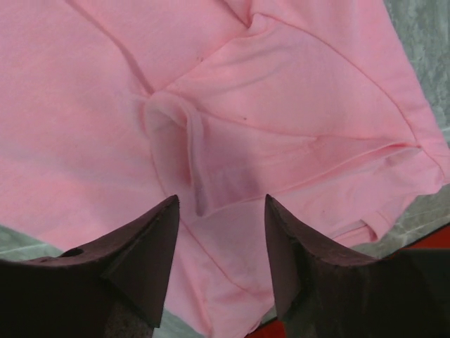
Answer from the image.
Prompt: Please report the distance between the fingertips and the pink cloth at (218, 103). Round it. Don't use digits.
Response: six centimetres

